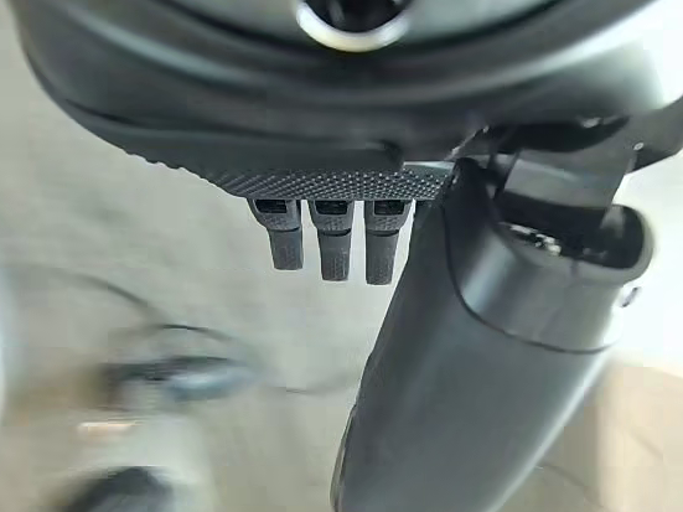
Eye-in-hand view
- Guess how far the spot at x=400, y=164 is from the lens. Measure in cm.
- 6.5 cm
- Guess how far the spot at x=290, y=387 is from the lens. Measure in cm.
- 64.0 cm
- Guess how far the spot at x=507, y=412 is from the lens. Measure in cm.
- 6.8 cm
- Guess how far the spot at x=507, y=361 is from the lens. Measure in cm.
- 6.3 cm
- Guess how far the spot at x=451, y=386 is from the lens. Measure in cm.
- 6.9 cm
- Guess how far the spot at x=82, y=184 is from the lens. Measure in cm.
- 49.0 cm
